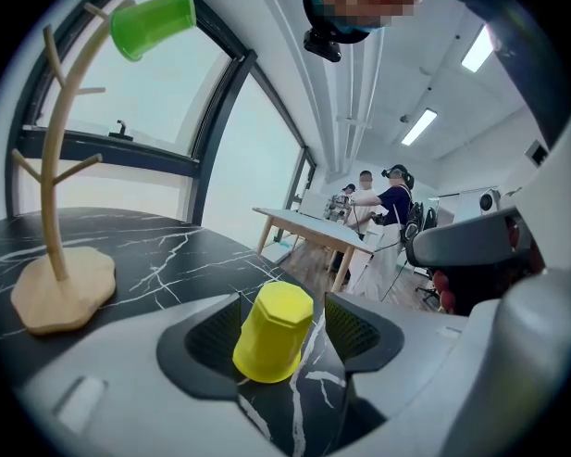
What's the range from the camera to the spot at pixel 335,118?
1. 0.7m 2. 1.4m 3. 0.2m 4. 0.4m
2.
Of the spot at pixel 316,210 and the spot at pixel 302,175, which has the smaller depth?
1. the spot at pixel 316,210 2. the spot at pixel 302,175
1.
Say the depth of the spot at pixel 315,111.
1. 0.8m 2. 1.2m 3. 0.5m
2.
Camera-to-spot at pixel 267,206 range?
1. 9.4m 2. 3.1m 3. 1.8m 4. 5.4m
3.
